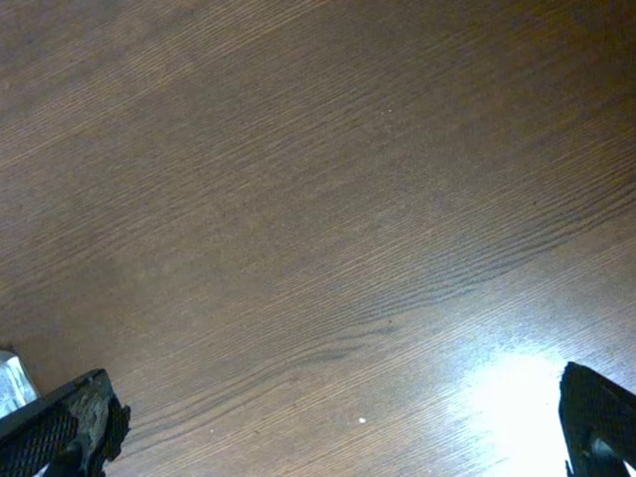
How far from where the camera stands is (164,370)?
372 mm

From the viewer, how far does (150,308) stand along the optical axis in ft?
1.213

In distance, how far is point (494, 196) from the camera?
368 mm

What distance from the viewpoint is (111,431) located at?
0.297 ft

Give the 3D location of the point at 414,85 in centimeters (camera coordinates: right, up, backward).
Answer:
(8.2, 13.0, -36.3)

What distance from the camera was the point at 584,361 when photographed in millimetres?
377

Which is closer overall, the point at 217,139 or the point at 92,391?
the point at 92,391

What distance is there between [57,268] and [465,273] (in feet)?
1.151

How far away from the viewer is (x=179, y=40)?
360 millimetres

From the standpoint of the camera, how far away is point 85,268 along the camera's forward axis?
36.7cm

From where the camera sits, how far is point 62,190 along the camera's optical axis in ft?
1.194

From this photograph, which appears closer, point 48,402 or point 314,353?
point 48,402

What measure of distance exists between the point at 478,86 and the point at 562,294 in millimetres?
195

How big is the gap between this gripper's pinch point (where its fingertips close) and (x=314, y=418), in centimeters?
30.8

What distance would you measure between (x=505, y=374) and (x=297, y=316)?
0.191 meters

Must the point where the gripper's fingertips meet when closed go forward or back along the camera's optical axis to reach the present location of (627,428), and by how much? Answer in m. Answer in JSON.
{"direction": "back", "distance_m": 0.026}

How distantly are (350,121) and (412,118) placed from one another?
2.09 inches

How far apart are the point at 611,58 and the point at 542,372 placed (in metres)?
0.279

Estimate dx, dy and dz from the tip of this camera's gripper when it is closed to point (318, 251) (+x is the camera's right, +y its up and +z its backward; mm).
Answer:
(0, 24, -274)

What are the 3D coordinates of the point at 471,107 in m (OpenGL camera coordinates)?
(0.131, 0.111, -0.364)

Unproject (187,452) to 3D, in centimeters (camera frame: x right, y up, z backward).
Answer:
(-11.4, -18.8, -37.6)

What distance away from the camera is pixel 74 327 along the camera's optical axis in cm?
37.0

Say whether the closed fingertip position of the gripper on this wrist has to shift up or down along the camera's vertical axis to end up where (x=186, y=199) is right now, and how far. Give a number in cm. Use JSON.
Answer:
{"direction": "up", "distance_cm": 6.8}

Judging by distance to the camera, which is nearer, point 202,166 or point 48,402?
point 48,402

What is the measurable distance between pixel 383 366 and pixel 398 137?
19.8 cm
